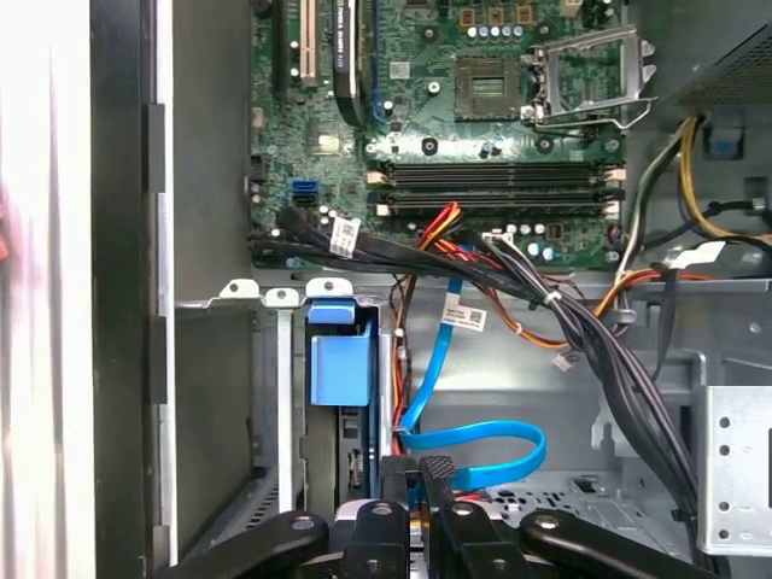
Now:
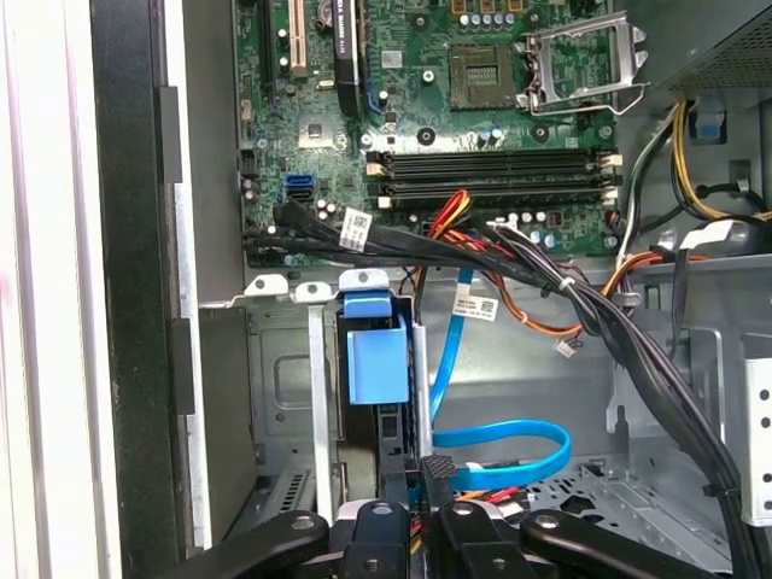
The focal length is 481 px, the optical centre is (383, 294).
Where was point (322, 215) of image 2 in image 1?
[324, 220]
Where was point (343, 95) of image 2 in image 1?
[342, 107]
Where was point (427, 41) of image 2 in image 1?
[435, 53]
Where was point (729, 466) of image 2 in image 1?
[696, 492]
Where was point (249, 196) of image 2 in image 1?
[256, 199]
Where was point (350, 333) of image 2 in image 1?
[314, 338]
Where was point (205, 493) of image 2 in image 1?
[173, 477]
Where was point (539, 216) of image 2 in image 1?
[538, 228]
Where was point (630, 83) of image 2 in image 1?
[636, 97]
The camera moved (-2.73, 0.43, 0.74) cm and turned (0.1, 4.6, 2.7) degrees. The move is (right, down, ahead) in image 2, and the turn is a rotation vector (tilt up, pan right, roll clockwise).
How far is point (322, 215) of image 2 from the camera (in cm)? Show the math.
Match in image 1: (324, 220)
Lens distortion: small
With the camera's turn undone = (324, 220) rotated by (-0.1, -4.6, -2.7) degrees = (281, 224)
Parallax in x = 281 − 322 = -41 px
Pixels from centre = 281 − 383 = -102 px
Depth = (focal length × move right − pixels from centre × move ahead) / parallax = (481 × (-2.73) − (-102) × 0.74) / (-41) = (-1313.13 − (-75.48)) / (-41) = -1237.65 / (-41) = 30.2 cm
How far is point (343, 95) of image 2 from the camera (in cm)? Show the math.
Match in image 1: (342, 107)
Lens distortion: small
With the camera's turn undone = (342, 107) rotated by (-0.1, -4.6, -2.7) degrees = (294, 109)
Parallax in x = 294 − 343 = -49 px
Pixels from centre = 294 − 383 = -89 px
Depth = (focal length × move right − pixels from centre × move ahead) / parallax = (481 × (-2.73) − (-89) × 0.74) / (-49) = (-1313.13 − (-65.86)) / (-49) = -1247.27 / (-49) = 25.5 cm
